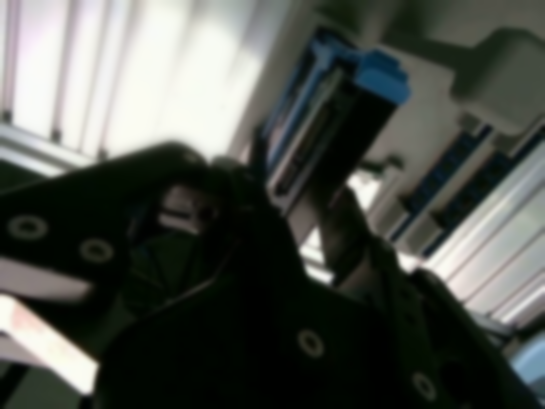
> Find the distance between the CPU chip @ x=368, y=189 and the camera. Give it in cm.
The CPU chip @ x=368, y=189 is at a depth of 28.1 cm.
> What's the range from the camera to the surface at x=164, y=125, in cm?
The surface at x=164, y=125 sits 28.0 cm from the camera.
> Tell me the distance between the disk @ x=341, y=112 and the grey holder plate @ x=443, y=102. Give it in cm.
As the crow flies, the disk @ x=341, y=112 to the grey holder plate @ x=443, y=102 is 18.2 cm.
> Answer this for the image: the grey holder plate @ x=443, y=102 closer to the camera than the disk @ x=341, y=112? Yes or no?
No
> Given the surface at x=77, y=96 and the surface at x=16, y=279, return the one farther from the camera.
Out of the surface at x=77, y=96 and the surface at x=16, y=279, the one further from the camera is the surface at x=77, y=96.
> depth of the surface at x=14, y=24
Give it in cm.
The range from the camera to the surface at x=14, y=24 is 24.3 cm.
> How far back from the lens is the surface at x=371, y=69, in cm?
Seen from the camera, the surface at x=371, y=69 lies at a depth of 9.9 cm.
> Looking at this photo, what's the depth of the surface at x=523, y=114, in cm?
As far as I can tell, the surface at x=523, y=114 is 12.0 cm from the camera.
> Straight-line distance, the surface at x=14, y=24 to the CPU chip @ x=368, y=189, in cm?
distance from the surface at x=14, y=24 to the CPU chip @ x=368, y=189 is roughly 29.5 cm
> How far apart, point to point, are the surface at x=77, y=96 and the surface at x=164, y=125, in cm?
Taking depth into account, the surface at x=77, y=96 and the surface at x=164, y=125 are 7.2 cm apart.
